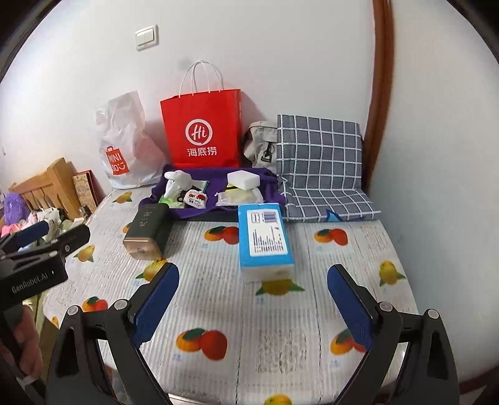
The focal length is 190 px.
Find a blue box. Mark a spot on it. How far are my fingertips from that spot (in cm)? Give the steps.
Where the fingertips would meet: pixel (255, 265), depth ≈ 12.9 cm
Blue box: pixel (264, 240), depth ≈ 33.7 cm
Ahead = object depth - fingertip depth = 33.7 - 12.9 = 20.8 cm
Right of the fingertips ≈ 1.9 cm
Down from the fingertips ≈ 1.3 cm
Straight-line distance = sqrt(ahead^2 + right^2 + down^2) = sqrt(20.8^2 + 1.9^2 + 1.3^2) = 20.9 cm
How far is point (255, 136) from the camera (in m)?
0.545
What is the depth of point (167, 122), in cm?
50.2
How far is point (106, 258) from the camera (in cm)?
35.7
